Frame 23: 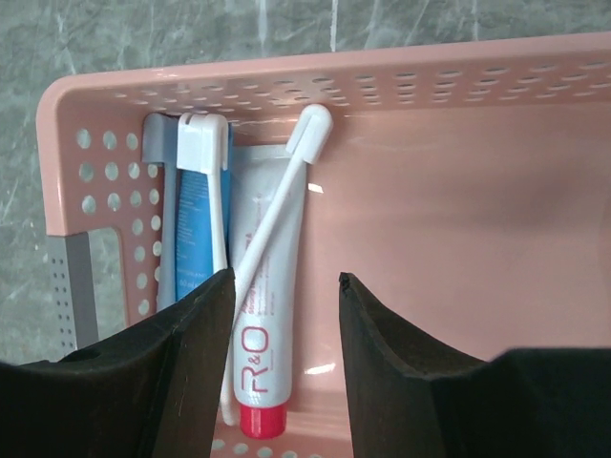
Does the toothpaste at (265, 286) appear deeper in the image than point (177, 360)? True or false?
true
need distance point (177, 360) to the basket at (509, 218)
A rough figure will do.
185 mm
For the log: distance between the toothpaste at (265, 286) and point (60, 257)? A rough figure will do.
97 mm
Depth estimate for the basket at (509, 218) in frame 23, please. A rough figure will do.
209 mm
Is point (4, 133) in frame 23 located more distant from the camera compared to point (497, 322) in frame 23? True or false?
true
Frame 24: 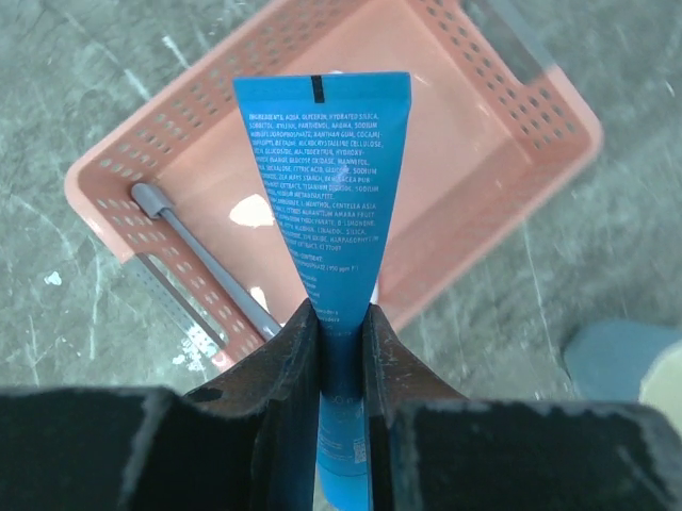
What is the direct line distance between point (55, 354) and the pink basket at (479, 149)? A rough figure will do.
379 mm
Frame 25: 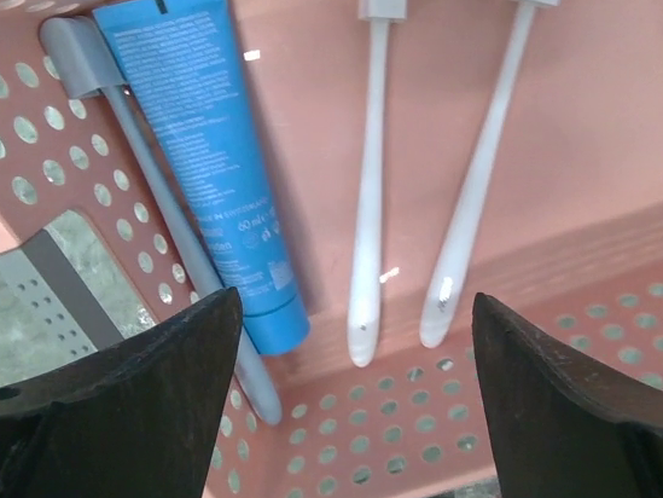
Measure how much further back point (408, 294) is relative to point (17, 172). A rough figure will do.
93 mm
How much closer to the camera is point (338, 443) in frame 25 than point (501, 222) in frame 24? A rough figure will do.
80 mm
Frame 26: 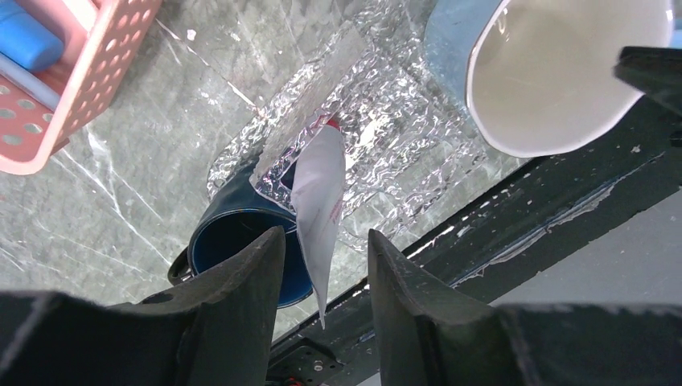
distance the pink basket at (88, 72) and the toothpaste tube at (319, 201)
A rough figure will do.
134 mm
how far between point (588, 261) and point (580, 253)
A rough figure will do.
17 mm
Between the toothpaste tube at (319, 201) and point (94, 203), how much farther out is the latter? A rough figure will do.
140 mm
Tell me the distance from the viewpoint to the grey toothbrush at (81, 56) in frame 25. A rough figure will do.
182 mm
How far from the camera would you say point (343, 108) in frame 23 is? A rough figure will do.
209 mm
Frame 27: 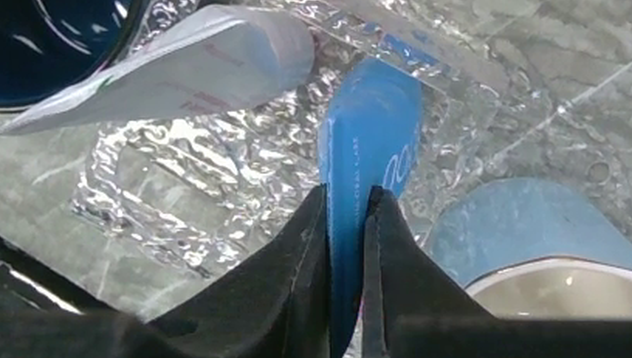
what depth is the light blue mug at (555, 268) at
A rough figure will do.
161 mm
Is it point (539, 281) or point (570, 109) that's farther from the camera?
point (570, 109)
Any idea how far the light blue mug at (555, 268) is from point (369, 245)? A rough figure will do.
71 mm
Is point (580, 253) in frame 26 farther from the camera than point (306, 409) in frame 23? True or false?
true
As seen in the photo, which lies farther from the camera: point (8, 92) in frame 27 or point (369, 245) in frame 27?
point (8, 92) in frame 27
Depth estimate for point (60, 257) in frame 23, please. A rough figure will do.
175 mm
